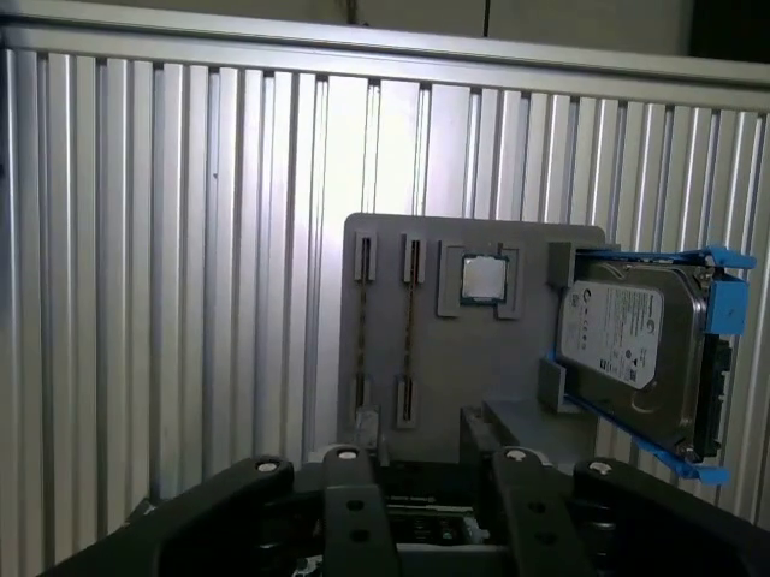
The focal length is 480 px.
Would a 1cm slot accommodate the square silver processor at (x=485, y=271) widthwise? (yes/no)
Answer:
no
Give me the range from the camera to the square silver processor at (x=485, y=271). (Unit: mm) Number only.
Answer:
358
